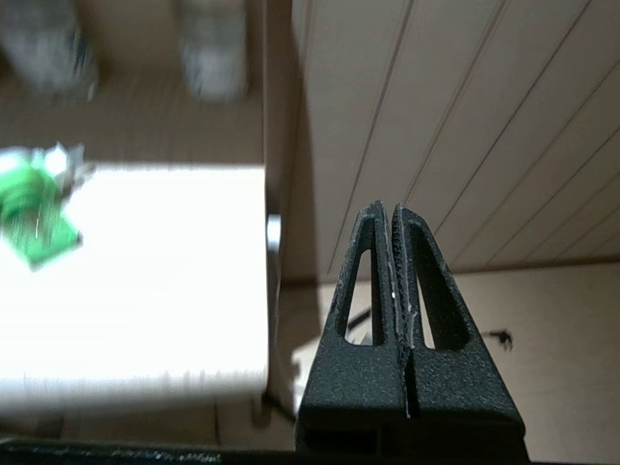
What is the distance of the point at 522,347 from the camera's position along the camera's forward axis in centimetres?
126.0

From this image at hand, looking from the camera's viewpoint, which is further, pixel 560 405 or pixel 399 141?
pixel 560 405

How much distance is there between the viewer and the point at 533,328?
1.289 meters

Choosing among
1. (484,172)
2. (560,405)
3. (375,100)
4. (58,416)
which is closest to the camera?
(58,416)

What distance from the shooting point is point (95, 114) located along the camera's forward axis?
0.474 m

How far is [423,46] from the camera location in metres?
0.560

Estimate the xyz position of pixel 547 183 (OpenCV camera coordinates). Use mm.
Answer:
(547, -114, 901)

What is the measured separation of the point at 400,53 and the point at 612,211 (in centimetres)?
88.6

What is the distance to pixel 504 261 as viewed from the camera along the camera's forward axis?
1.282 meters

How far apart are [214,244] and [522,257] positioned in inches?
45.79

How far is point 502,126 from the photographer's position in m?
0.714

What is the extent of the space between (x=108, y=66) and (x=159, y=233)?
9.08 inches

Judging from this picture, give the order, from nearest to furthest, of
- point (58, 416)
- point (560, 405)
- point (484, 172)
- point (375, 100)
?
point (58, 416) < point (375, 100) < point (484, 172) < point (560, 405)

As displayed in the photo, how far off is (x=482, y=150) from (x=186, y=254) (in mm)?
610

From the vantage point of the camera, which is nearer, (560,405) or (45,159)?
(45,159)

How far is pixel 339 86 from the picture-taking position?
0.608m

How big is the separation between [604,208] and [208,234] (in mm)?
1097

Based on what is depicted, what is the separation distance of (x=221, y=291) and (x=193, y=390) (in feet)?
0.278

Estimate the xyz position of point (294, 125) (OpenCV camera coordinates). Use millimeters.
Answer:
(-23, -170, 665)

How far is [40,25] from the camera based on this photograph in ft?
1.331

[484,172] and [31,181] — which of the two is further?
[484,172]

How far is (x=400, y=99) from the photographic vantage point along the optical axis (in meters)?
0.640

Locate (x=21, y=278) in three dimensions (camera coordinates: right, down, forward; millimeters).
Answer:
(-243, 39, 375)
